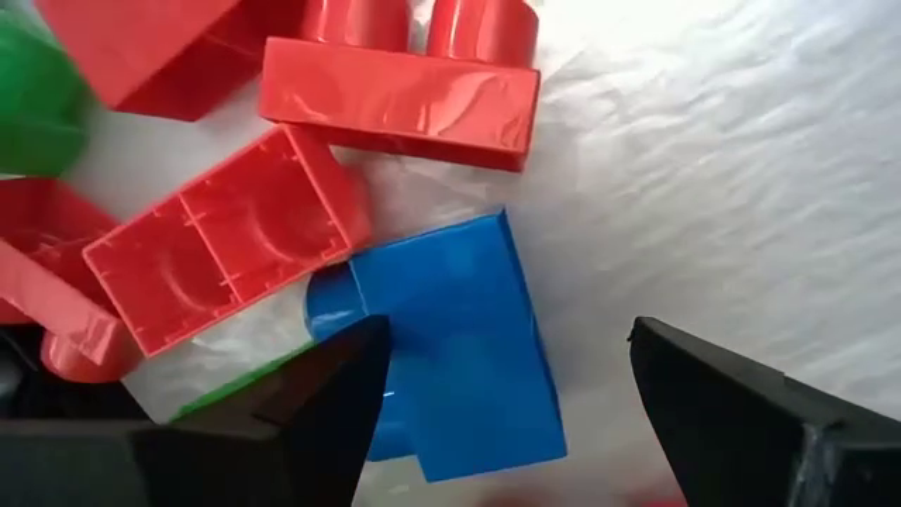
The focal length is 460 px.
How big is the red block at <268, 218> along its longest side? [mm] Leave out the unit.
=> 65
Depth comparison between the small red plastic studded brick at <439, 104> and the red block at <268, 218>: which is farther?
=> red block
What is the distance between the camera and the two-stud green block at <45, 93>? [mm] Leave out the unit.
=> 126
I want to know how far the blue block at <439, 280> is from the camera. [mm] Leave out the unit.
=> 109
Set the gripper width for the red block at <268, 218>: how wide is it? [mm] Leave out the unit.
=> 32
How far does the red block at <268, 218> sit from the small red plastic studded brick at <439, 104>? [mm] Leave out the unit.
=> 57
